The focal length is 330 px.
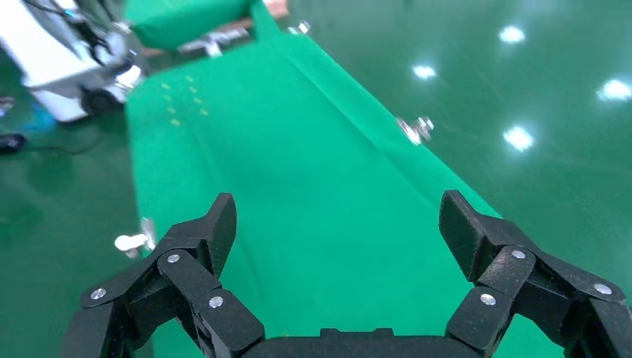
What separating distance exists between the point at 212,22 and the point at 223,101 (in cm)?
68.5

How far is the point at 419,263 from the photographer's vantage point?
51.2 centimetres

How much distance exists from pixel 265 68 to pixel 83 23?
1278 mm

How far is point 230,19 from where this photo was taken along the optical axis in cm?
136.4

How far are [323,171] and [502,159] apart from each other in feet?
1.170

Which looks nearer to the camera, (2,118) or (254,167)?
(254,167)

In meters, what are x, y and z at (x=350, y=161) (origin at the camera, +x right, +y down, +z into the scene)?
(0.066, -0.043, 0.663)

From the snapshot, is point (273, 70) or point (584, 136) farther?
point (273, 70)

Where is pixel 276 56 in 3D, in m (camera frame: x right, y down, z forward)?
(-0.123, -0.371, 0.952)

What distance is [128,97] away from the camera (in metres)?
0.934

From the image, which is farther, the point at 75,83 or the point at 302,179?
the point at 75,83

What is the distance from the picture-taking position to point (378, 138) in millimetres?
689

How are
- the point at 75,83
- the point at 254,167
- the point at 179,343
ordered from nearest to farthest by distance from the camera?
the point at 179,343
the point at 254,167
the point at 75,83

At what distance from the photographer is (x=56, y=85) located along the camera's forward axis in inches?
66.47

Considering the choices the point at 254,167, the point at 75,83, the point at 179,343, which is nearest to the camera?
the point at 179,343

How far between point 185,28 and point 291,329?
128.0cm

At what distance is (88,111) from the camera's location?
1.855 metres

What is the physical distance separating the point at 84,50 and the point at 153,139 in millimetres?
1306

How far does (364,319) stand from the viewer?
1.565 feet

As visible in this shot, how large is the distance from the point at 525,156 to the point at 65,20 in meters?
1.989

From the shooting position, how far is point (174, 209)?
646 mm

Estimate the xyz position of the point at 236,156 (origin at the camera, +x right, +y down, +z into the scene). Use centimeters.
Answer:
(-18.1, -5.7, 72.2)

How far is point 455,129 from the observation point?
2.342 ft
